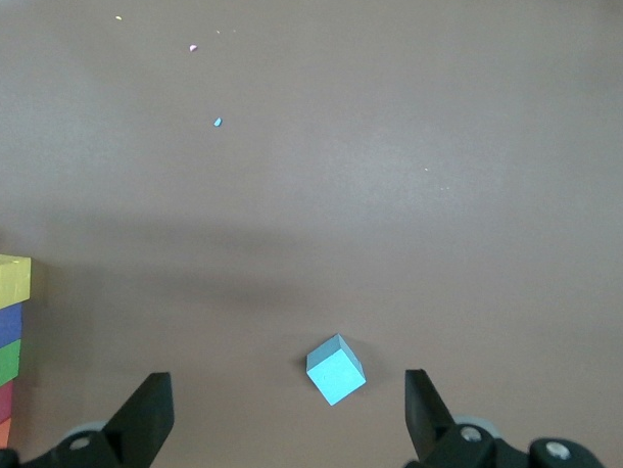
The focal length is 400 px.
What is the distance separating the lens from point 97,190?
1.889 feet

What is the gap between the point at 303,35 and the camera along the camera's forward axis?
1.804 feet

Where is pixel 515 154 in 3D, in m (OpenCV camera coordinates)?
(0.291, -0.113, 0.557)

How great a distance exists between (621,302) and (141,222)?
715 mm

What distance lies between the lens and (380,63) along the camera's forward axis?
21.69 inches

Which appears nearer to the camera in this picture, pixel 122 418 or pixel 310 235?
pixel 122 418

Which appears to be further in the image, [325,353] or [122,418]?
[325,353]

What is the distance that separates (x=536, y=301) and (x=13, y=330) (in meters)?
0.770

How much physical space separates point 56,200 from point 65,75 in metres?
0.180

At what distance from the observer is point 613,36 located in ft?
1.771

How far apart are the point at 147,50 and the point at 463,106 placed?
45.4 centimetres

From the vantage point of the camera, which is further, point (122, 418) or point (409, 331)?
point (409, 331)

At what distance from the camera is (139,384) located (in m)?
0.600

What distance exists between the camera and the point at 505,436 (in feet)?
1.944

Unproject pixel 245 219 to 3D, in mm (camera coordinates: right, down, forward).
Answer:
(-95, -22, 574)

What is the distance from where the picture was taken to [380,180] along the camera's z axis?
565mm

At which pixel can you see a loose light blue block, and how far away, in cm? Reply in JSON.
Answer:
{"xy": [336, 369], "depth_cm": 52.9}

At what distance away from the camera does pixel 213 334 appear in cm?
59.1
